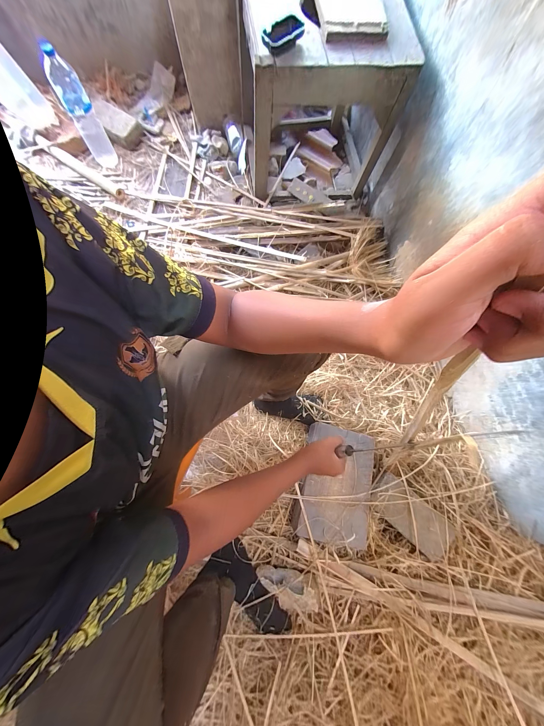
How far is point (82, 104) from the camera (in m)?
0.745
